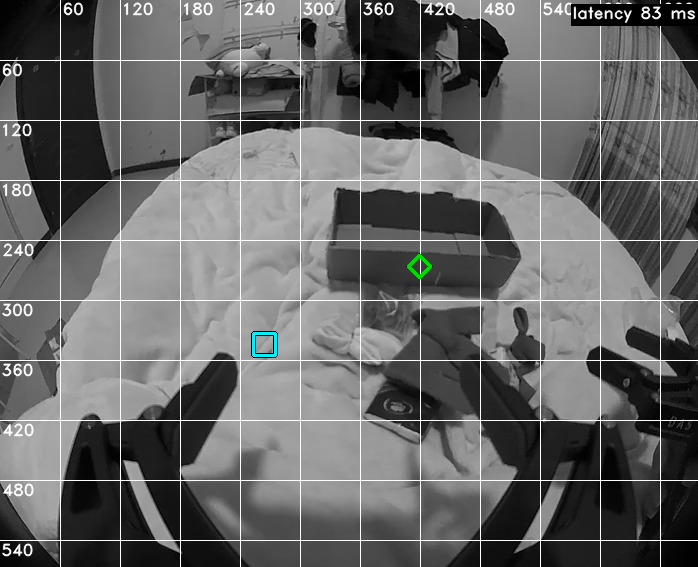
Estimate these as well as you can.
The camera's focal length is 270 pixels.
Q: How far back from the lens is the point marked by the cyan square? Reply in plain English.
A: 317 mm or so.
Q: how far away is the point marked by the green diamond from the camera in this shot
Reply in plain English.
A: Roughly 319 mm from the viewpoint.
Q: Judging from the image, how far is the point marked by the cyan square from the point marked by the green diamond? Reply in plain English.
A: 215 mm
